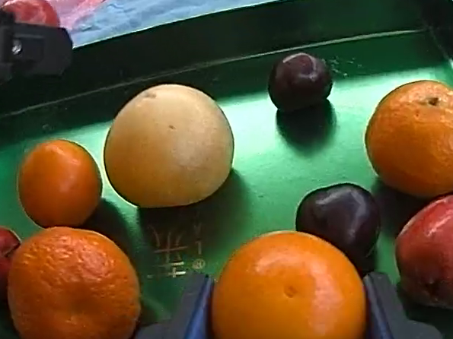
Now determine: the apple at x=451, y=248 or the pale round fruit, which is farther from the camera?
The pale round fruit.
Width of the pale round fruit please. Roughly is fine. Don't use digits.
Fifty-one millimetres.
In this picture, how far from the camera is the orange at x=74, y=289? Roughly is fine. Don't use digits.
One hundred twenty-five millimetres.
